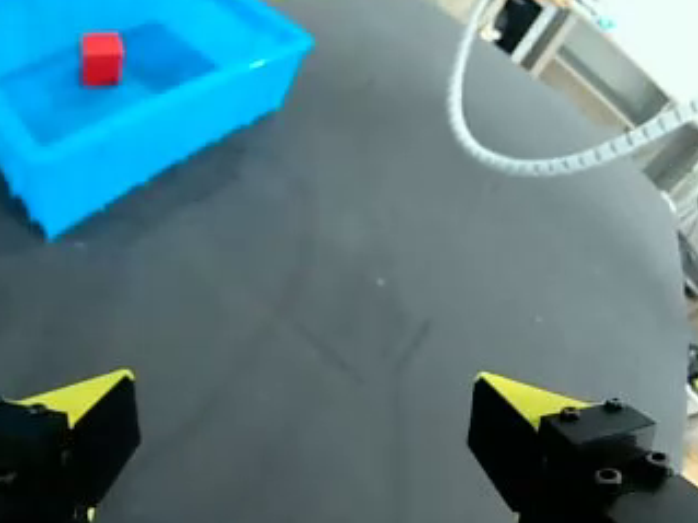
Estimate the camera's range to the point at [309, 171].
33.9 cm

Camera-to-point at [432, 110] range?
47.8 cm

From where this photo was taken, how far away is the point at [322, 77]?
42.1 cm

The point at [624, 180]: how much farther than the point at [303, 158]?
31.0 cm

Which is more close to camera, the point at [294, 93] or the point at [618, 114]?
the point at [294, 93]

